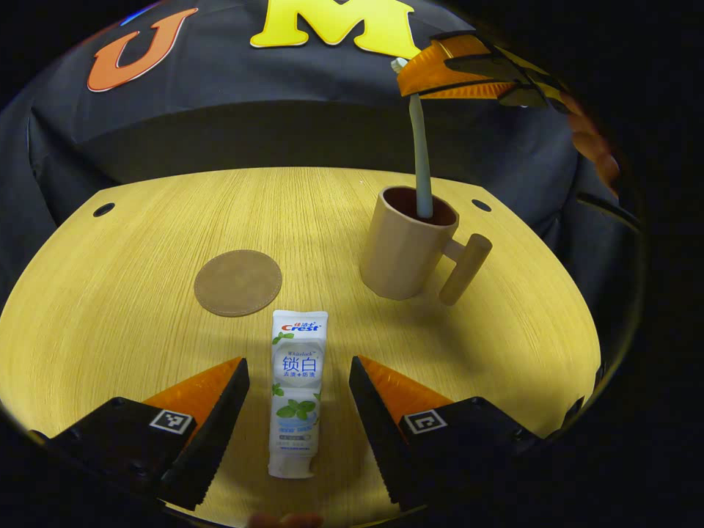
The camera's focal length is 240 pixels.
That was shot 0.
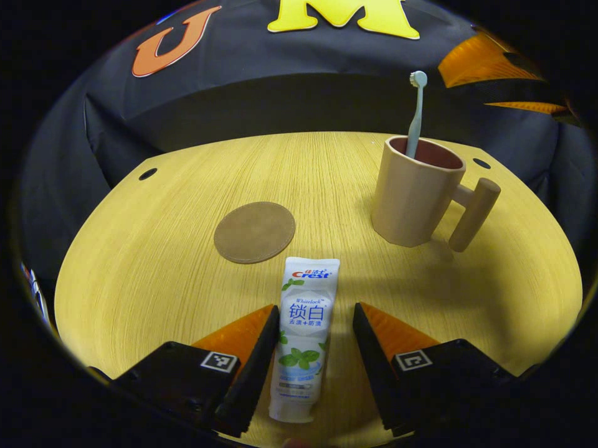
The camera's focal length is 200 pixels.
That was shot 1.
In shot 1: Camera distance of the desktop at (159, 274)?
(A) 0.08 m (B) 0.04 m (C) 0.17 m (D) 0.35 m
(C) 0.17 m
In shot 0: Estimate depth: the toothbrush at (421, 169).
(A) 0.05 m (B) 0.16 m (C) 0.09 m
(B) 0.16 m
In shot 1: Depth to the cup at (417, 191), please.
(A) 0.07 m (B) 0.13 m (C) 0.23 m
(B) 0.13 m
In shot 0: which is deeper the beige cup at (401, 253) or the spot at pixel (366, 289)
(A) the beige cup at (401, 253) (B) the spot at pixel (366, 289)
(B) the spot at pixel (366, 289)
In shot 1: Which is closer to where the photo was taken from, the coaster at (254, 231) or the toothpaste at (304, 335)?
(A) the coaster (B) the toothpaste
(B) the toothpaste
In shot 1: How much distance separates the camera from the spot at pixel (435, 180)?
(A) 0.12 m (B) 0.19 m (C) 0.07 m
(A) 0.12 m
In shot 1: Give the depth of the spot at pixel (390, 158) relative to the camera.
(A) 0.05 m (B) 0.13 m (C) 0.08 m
(B) 0.13 m
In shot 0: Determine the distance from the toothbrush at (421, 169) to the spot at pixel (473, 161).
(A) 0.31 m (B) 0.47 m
(B) 0.47 m
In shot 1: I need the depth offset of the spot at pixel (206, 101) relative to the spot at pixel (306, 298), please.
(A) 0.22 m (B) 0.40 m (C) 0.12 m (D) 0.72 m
(A) 0.22 m
